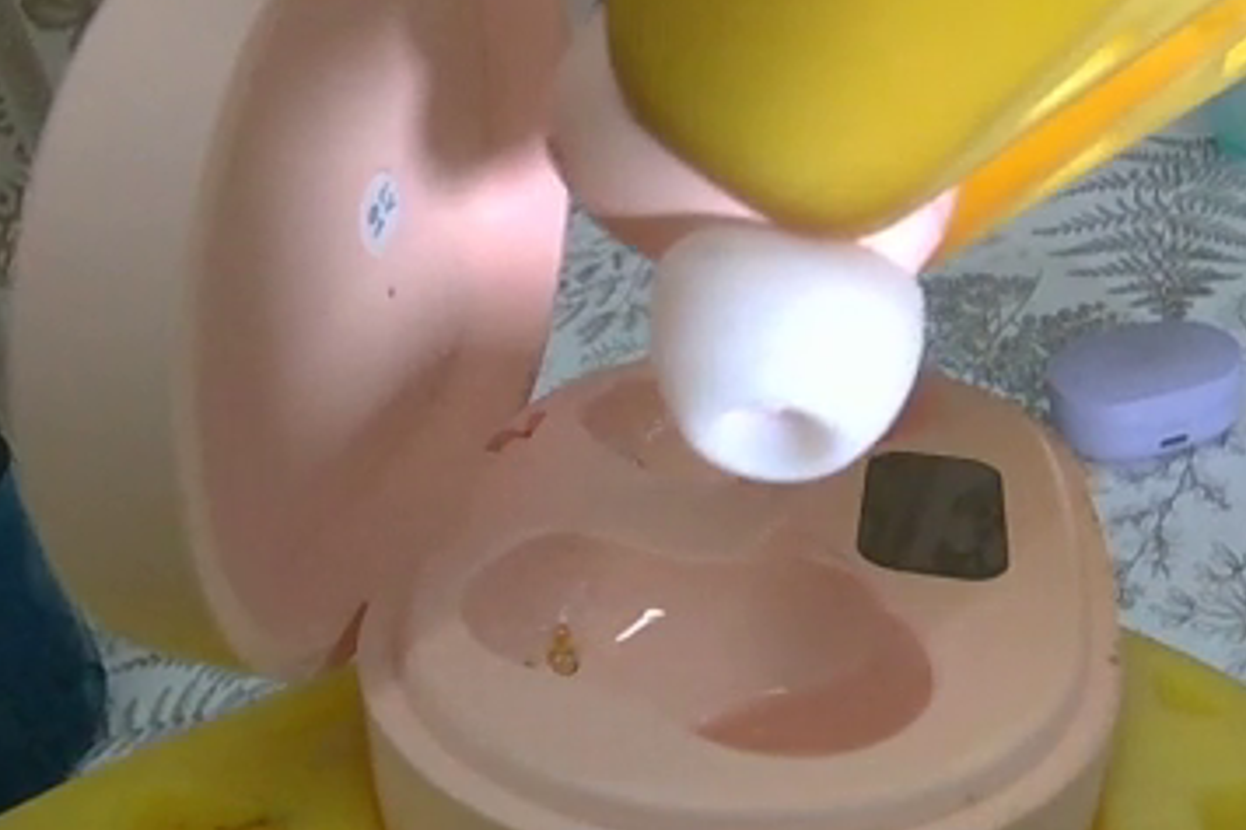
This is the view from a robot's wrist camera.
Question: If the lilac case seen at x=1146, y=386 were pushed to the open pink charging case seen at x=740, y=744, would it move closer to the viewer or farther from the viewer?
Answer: closer

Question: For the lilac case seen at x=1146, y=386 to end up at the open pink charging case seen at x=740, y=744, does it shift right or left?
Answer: left

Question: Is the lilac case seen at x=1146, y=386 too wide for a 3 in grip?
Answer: No

